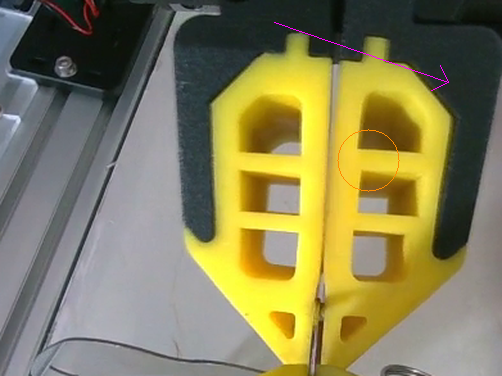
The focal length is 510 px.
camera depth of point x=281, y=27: 8.6cm
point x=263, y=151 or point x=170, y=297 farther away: point x=170, y=297
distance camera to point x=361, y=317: 9.5cm
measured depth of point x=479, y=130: 8.3cm
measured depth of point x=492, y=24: 11.5cm
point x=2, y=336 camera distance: 26.5cm
